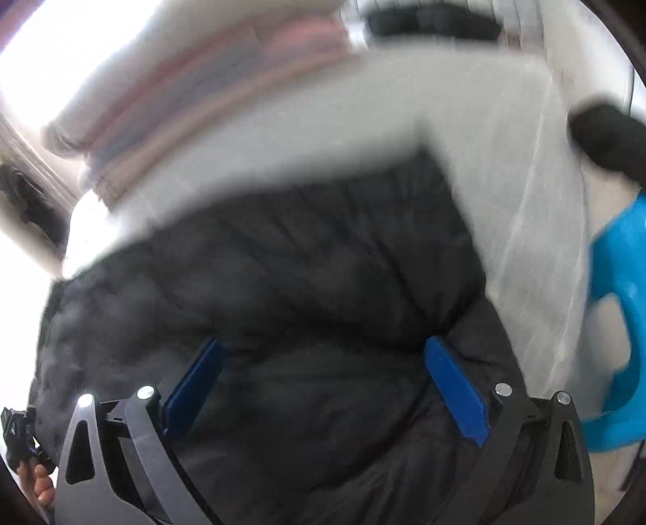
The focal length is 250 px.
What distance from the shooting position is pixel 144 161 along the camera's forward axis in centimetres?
48.4

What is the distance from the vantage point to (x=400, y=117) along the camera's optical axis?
0.908 feet

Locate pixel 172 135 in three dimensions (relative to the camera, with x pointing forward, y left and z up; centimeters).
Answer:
(46.9, 35.8, 32.6)

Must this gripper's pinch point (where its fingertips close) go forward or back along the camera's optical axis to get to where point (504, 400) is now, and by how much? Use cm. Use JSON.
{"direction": "back", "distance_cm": 7.7}

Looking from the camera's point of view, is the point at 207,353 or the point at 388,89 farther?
the point at 388,89

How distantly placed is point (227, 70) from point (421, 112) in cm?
48.2

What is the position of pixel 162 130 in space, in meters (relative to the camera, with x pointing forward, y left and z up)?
(0.467, 0.395, 0.348)

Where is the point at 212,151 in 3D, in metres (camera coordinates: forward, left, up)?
(0.400, 0.198, 0.218)

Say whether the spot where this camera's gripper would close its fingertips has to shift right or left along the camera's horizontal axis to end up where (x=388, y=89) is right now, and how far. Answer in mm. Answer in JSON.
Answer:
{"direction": "right", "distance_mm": 123}

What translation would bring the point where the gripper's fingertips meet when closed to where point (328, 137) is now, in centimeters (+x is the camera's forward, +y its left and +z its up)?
(16.5, -1.3, 20.8)

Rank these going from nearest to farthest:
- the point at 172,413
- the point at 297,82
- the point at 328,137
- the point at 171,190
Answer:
the point at 172,413 < the point at 328,137 < the point at 171,190 < the point at 297,82

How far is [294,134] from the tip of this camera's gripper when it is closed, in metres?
0.308

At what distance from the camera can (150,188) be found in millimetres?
434

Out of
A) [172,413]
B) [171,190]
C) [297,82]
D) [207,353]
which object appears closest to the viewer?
[172,413]

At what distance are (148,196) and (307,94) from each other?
0.389 m

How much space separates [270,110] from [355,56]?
0.325 metres

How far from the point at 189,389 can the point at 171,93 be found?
666mm

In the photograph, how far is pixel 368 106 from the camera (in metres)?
0.317

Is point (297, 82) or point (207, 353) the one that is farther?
point (297, 82)

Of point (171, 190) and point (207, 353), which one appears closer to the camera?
point (207, 353)

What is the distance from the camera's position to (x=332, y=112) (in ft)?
1.094

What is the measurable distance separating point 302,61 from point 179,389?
667 millimetres

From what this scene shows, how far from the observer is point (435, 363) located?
0.311ft

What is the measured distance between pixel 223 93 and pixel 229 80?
39 mm

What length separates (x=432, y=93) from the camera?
29.8cm

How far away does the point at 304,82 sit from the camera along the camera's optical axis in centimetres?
47.1

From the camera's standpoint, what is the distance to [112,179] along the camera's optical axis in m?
0.483
